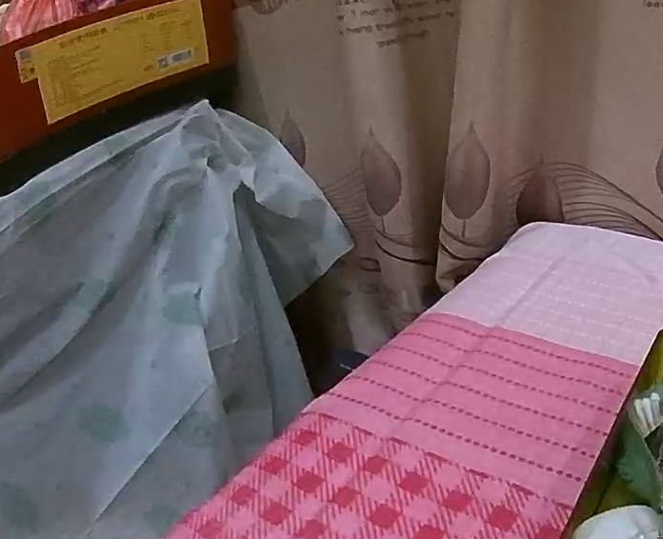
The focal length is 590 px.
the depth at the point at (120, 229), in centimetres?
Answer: Its depth is about 66.8 centimeters.
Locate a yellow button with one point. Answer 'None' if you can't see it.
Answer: None
